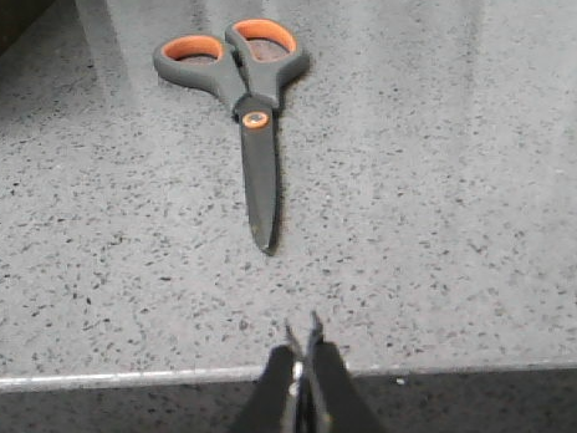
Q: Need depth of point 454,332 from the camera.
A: 173 mm
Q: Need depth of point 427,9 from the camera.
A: 383 mm
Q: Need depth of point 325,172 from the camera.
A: 244 mm
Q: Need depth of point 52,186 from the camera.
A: 251 mm
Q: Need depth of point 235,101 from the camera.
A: 281 mm
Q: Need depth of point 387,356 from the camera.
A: 168 mm
